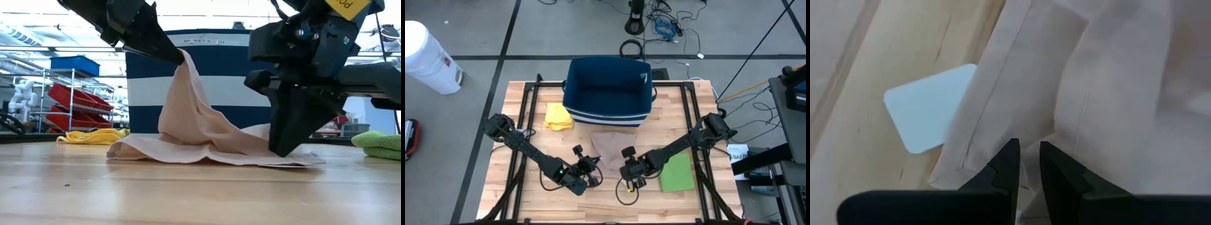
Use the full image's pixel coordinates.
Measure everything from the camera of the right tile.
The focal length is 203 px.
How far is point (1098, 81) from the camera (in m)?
0.127
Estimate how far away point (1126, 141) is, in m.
0.127
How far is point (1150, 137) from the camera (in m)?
0.130
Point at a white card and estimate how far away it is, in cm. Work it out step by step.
Location: (929, 105)
Opposite edges: (927, 77), (946, 132)
Size in the image = sqrt((946 - 927)**2 + (132 - 77)**2) = 58 px
Actual size ~ 3.2 cm
Depth = focal length * actual size / size in the image = 203 * 3.2 / 58 = 11.2 cm
